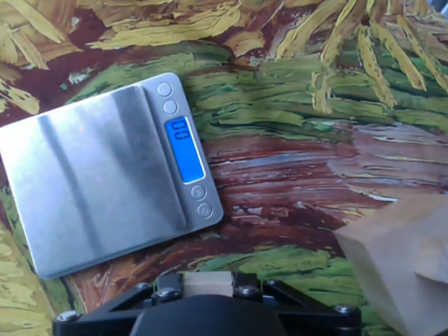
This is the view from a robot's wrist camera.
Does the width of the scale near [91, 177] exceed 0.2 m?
Nope
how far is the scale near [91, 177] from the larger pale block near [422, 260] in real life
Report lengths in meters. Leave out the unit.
0.20
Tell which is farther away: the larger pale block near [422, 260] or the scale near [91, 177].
scale
